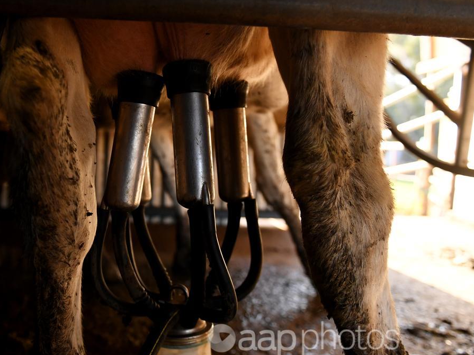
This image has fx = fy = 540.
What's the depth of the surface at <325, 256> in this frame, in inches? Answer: 23.6 in from the camera.
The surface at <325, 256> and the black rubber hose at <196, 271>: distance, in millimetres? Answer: roughly 148 mm
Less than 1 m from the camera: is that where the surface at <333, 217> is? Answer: yes
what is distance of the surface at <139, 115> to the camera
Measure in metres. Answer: The depth is 0.635 m.
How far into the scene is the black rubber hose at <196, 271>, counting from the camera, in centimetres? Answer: Around 63.5 cm.
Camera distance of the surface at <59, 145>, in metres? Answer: It's about 0.584 m away.
